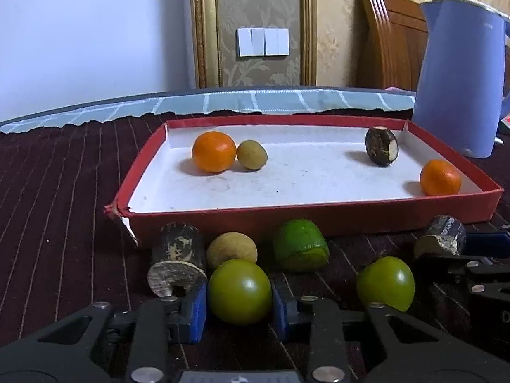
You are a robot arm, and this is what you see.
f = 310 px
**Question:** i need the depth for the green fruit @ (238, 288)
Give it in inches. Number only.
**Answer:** 5

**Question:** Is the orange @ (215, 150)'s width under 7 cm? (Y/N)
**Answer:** Y

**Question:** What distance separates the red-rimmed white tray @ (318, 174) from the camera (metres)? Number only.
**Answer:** 0.29

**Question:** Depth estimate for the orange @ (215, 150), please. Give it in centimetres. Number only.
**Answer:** 29

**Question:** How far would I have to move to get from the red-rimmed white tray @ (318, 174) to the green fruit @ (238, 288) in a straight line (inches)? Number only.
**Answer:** 7

